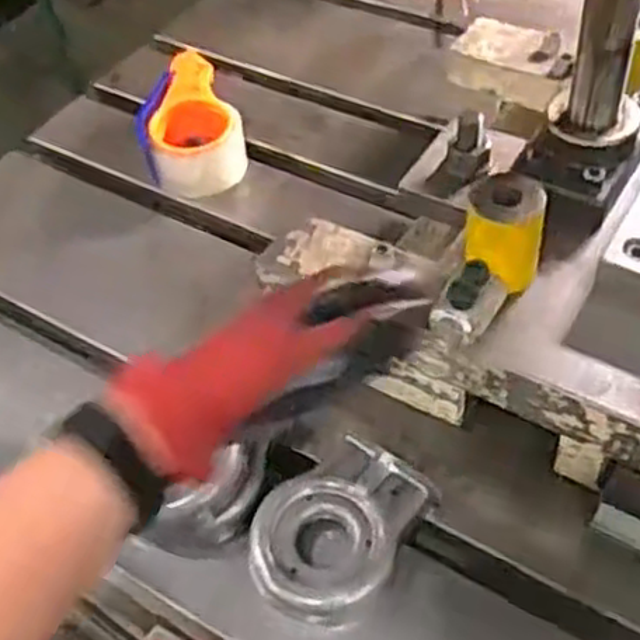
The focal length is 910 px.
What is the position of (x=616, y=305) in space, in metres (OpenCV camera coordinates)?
(0.214, -0.011, 0.658)

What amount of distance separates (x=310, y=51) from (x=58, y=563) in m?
0.794

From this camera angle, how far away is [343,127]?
0.973 m

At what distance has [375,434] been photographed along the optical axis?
0.685 m

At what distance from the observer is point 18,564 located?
1.217 feet

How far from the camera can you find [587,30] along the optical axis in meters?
0.626

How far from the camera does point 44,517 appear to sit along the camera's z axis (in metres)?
0.378

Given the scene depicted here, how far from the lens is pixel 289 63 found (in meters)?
1.051

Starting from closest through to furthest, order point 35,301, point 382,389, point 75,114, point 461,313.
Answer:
point 461,313 < point 382,389 < point 35,301 < point 75,114

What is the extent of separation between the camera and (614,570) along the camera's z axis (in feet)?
2.036

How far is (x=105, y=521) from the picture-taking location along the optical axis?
400mm

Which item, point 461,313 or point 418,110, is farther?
point 418,110

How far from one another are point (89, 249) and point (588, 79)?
47.2 cm

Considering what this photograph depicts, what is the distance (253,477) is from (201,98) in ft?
1.380

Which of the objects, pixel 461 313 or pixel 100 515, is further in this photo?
pixel 461 313

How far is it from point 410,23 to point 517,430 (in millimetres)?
551

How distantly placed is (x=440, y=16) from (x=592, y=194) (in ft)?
1.587

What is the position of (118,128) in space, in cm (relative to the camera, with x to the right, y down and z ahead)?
(-21.3, -20.3, 95.3)

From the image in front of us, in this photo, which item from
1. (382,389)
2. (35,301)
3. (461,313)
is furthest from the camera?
(35,301)

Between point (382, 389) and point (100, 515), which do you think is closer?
point (100, 515)

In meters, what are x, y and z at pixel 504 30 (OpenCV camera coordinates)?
(0.178, -0.280, 0.867)

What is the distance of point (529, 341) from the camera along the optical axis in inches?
24.25

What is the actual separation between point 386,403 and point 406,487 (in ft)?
0.246
